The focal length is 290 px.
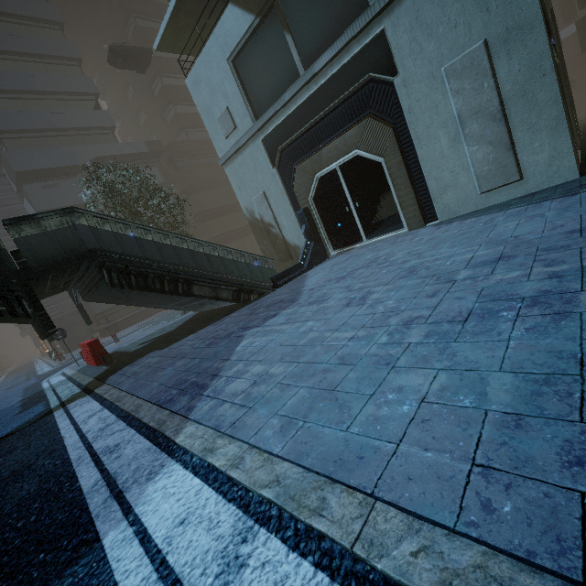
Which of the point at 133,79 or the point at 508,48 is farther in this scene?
the point at 133,79

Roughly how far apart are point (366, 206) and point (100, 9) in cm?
4339

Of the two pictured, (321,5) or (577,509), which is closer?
(577,509)

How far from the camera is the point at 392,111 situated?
29.3 feet

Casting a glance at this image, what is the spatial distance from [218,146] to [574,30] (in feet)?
289

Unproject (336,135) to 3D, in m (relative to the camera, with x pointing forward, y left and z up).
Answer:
(10.36, -1.54, 5.58)

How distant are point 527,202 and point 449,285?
4655mm

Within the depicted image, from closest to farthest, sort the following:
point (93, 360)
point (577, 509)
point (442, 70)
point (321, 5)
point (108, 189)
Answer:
point (577, 509) < point (442, 70) < point (321, 5) < point (93, 360) < point (108, 189)

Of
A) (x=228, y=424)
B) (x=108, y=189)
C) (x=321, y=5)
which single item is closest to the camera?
(x=228, y=424)

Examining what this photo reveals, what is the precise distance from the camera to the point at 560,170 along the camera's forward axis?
710cm

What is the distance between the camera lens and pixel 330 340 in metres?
3.90

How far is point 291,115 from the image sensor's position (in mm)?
11234

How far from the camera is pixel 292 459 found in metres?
2.11

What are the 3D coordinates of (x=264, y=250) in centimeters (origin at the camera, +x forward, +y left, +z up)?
(1536, 151, 223)

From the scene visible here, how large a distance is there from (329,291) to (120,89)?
4539 cm

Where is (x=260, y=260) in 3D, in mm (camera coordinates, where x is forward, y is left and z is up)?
(10383, 1152, 1152)

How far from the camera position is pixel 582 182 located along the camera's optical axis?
6328 mm

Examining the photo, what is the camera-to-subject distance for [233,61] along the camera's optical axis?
39.2 ft

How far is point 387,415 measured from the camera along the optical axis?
6.98 feet

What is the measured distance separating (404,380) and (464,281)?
2.17m

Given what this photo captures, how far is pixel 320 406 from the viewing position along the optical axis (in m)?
2.57

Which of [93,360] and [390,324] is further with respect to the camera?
[93,360]

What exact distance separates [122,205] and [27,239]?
1039cm
